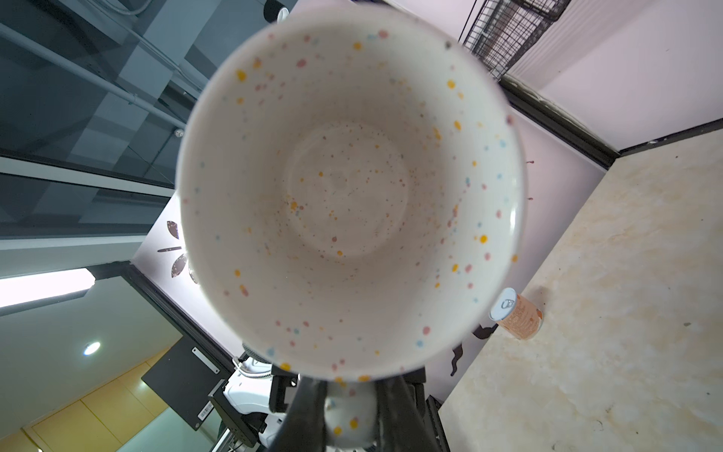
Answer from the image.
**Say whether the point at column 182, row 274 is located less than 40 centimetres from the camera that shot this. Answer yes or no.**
No.

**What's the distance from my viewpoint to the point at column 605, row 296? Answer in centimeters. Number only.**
41.1

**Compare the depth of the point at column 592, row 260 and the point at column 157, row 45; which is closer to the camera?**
point at column 592, row 260

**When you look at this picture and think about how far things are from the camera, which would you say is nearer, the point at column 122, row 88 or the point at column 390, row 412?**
point at column 390, row 412

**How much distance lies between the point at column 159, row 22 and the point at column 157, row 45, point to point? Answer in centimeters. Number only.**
13.8

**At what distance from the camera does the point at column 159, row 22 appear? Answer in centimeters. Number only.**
175.1

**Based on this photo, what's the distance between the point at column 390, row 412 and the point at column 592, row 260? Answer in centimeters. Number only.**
60.9

